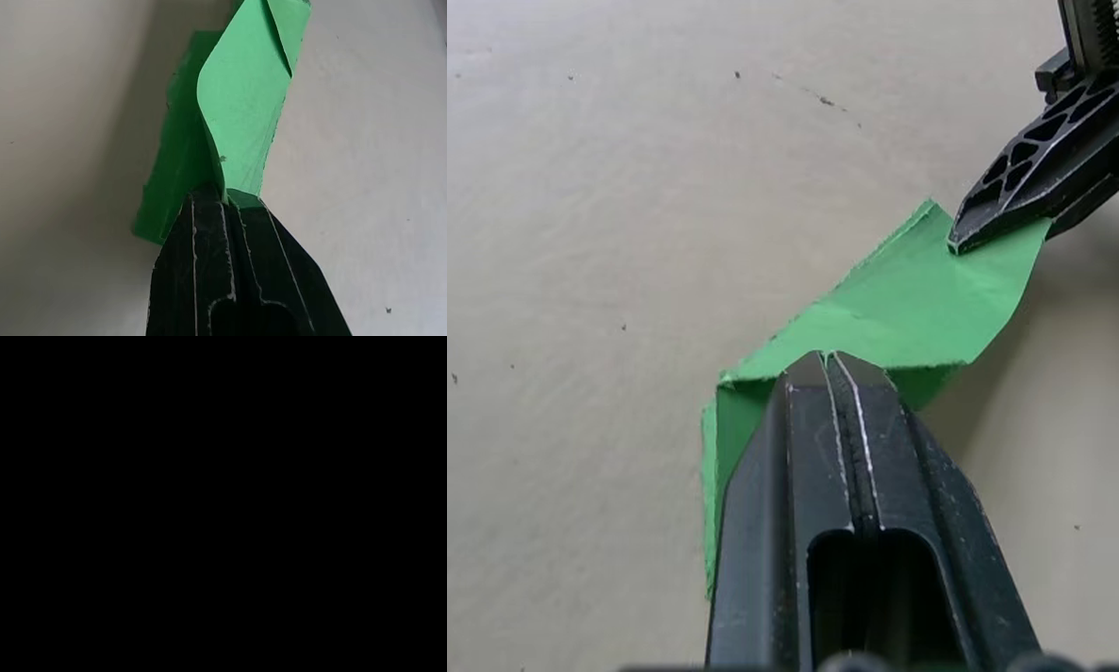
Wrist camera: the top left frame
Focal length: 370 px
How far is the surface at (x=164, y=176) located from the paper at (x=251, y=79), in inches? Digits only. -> 2
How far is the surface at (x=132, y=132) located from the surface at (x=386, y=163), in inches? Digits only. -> 5
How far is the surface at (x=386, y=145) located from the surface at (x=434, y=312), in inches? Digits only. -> 3
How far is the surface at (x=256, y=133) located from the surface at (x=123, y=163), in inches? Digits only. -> 2
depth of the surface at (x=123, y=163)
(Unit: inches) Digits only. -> 4
